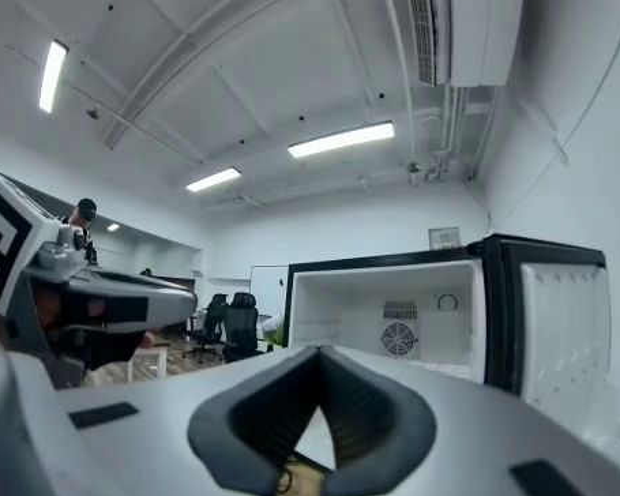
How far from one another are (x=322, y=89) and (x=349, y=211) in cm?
190.2

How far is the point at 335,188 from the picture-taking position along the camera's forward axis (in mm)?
3485

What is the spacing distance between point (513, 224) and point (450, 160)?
1270 mm

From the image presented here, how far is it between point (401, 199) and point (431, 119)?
1.335m

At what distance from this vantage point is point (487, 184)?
222.1cm

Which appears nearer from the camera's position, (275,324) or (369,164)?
(275,324)

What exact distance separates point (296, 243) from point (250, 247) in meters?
1.064

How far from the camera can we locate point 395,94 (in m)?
1.936

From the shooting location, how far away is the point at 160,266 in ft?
16.817

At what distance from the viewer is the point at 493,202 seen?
2095 millimetres

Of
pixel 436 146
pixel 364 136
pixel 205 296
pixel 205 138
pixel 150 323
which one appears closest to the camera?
pixel 150 323

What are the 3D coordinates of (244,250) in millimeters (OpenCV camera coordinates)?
(-1340, 46, 4128)

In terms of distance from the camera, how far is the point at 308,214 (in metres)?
3.682

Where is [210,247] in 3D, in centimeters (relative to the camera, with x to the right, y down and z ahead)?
(-235.9, -0.7, 464.6)

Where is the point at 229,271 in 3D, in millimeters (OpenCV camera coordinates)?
(-1686, 504, 4175)

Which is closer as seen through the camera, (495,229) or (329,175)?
(495,229)

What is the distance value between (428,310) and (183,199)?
505.4 centimetres

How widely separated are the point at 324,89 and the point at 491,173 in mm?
2386

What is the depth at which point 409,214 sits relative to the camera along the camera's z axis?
2916 millimetres

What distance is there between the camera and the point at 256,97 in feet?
7.136

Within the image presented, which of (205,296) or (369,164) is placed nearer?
(369,164)

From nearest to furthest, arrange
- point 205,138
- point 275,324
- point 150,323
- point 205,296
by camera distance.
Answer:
point 150,323 < point 275,324 < point 205,138 < point 205,296

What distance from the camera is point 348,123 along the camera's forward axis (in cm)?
231.7
